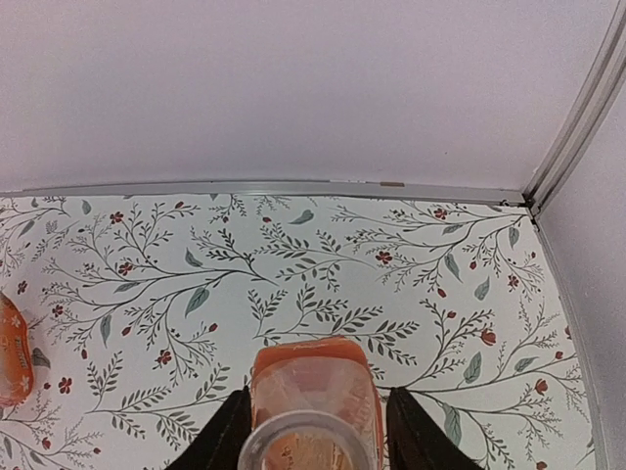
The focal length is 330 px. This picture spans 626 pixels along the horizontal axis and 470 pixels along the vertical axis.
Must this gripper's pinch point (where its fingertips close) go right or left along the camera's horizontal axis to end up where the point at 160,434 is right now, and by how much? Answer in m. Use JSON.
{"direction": "left", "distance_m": 0.122}

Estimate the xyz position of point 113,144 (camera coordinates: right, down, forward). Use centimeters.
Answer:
(-23.6, -10.4, 33.4)

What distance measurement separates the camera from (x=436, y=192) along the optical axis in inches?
14.89

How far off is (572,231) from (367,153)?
0.288 meters

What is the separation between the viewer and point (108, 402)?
220 millimetres

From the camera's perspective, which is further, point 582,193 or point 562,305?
point 582,193

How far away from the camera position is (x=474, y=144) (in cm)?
34.7

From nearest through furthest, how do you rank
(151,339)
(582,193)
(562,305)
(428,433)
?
(428,433), (151,339), (562,305), (582,193)

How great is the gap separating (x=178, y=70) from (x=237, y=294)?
0.217 metres

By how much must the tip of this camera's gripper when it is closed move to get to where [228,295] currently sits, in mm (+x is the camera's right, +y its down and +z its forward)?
(-79, 3, 196)

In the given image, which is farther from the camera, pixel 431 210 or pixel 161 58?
pixel 431 210

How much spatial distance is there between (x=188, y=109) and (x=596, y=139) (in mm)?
465

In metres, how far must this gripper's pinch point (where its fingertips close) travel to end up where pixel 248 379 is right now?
0.173

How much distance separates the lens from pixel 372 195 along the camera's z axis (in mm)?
367

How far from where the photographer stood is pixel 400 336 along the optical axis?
0.888ft

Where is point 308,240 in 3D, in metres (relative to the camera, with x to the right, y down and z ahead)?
(-0.006, 0.007, 0.328)

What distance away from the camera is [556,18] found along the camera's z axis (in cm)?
21.3

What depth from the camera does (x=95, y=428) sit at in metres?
0.204

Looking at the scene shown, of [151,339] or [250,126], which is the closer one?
[151,339]

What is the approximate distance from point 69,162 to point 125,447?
13.69 inches

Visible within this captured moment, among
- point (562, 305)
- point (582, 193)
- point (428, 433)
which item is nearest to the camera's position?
point (428, 433)

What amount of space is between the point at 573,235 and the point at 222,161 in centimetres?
44.7

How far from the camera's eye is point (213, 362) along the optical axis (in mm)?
251

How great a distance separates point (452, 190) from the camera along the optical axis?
15.02 inches

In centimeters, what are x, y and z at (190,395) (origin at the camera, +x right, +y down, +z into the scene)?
(-10.0, 13.0, 23.3)

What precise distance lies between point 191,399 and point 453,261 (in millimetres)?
274

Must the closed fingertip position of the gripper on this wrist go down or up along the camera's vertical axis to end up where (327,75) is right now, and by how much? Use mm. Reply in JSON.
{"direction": "up", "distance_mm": 197}
